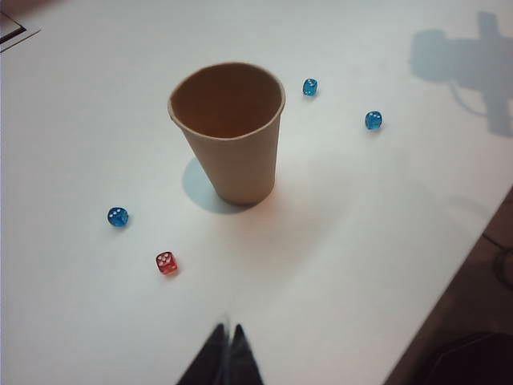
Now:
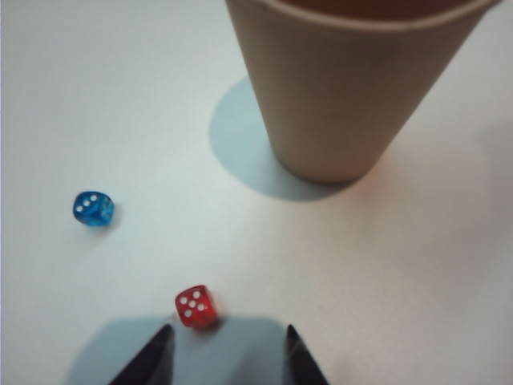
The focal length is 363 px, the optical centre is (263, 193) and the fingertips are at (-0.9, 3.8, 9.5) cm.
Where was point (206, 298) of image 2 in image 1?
[171, 257]
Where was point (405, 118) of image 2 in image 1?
[273, 165]
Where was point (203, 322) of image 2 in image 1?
[169, 269]
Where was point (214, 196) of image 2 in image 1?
[183, 212]
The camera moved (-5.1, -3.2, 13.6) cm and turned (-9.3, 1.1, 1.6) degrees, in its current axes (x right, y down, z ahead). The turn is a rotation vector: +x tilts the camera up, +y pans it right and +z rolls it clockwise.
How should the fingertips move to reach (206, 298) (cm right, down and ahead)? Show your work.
Match in image 1: (171, 257)
Lens distortion: small
Corrected for the turn = (171, 257) rotated by (9.3, -1.1, -1.6) degrees = (166, 200)
Parallax in y = 200 - 298 = -98 px
Pixels from centre = 200 - 193 = 7 px
Depth = (focal length * move down - pixels from centre * move ahead) / parallax = (363 * (-3.2) - 7 * 13.6) / (-98) = (-1161.6 - 95.2) / (-98) = -1256.8 / (-98) = 12.8 cm
Right of the camera = (x - centre x) * depth / focal length = (206 - 263) * 12.8 / 363 = -2.0 cm
Down from the camera = (y - centre y) * depth / focal length = (298 - 193) * 12.8 / 363 = 3.7 cm
From the fingertips = (right, down, depth) - fingertips = (-2.0, 3.7, 12.8) - (-0.9, 3.8, 9.5) = (-1.1, -0.1, 3.3) cm
Would the fingertips close on that exact spot? no
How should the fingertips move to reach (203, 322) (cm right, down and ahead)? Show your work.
Match in image 1: (169, 269)
Lens distortion: small
Corrected for the turn = (169, 269) rotated by (9.3, -1.1, -1.6) degrees = (165, 212)
Parallax in y = 212 - 322 = -110 px
Pixels from centre = 212 - 193 = 19 px
Depth = (focal length * move down - pixels from centre * move ahead) / parallax = (363 * (-3.2) - 19 * 13.6) / (-110) = (-1161.6 - 258.4) / (-110) = -1420 / (-110) = 12.9 cm
Right of the camera = (x - centre x) * depth / focal length = (203 - 263) * 12.9 / 363 = -2.1 cm
Down from the camera = (y - centre y) * depth / focal length = (322 - 193) * 12.9 / 363 = 4.6 cm
From the fingertips = (right, down, depth) - fingertips = (-2.1, 4.6, 12.9) - (-0.9, 3.8, 9.5) = (-1.2, 0.8, 3.4) cm
Would the fingertips close on that exact spot? no
